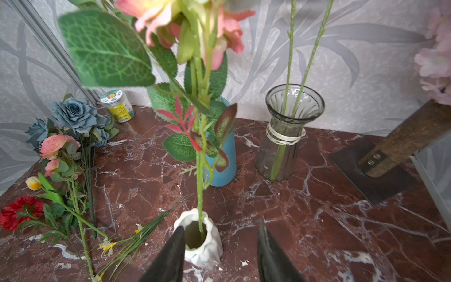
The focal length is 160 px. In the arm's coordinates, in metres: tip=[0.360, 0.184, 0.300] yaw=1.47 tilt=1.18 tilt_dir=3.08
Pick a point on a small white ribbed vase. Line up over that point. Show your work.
Small white ribbed vase: pixel (205, 247)
Spot straight below the gripper: (233, 272)
Offset right in the picture ~ -0.029 m
Offset up in the picture ~ 0.012 m
Picture right, in the arm's axes = (cos(yaw), sin(yaw)) = (cos(1.47), sin(1.47)) = (0.101, 0.995)
Picture up, in the arm's axes = (-sin(yaw), cos(yaw)) = (-0.995, 0.101)
Move = offset right * picture right + offset up * picture up = -0.029 * (0.101, 0.995) + 0.012 * (-0.995, 0.101) = (-0.015, -0.028) m
New position = tip + move = (0.360, 0.184) + (-0.015, -0.028) = (0.345, 0.156) m
Distance to move = sqrt((-0.015)**2 + (-0.028)**2) = 0.032 m
Lined up already (within 0.02 m)? 0.032 >= 0.02, so no
